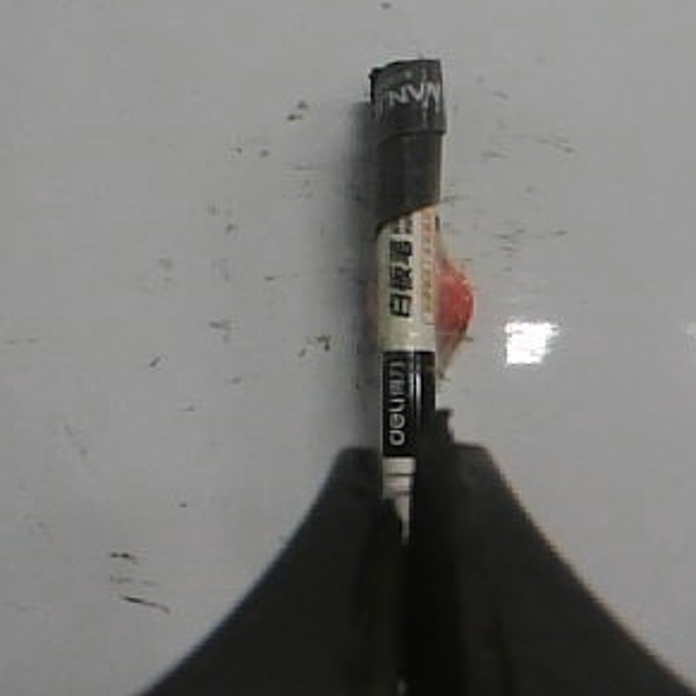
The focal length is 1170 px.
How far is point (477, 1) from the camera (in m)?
0.352
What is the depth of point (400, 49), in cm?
35.0
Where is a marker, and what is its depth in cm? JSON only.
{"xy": [407, 87], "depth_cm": 26.6}
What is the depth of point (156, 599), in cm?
33.5
